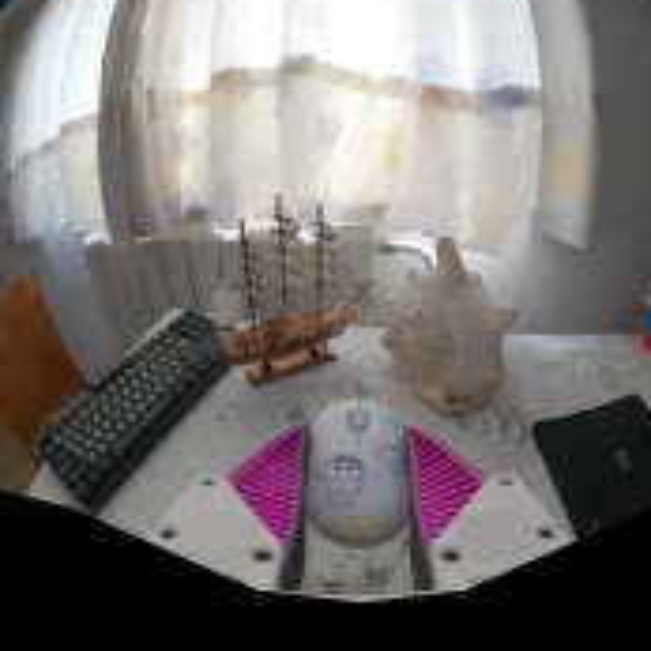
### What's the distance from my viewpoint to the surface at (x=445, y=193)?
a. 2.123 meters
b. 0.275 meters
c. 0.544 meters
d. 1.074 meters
c. 0.544 meters

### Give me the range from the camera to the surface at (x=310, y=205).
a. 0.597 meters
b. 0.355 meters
a. 0.597 meters

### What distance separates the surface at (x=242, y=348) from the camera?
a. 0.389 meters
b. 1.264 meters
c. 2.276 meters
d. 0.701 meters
a. 0.389 meters

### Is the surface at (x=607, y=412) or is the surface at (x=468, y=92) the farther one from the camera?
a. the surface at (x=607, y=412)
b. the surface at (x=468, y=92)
b. the surface at (x=468, y=92)

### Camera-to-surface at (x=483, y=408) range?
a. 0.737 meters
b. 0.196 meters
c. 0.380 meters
c. 0.380 meters

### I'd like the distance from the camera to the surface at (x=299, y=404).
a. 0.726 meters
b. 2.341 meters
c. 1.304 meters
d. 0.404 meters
d. 0.404 meters

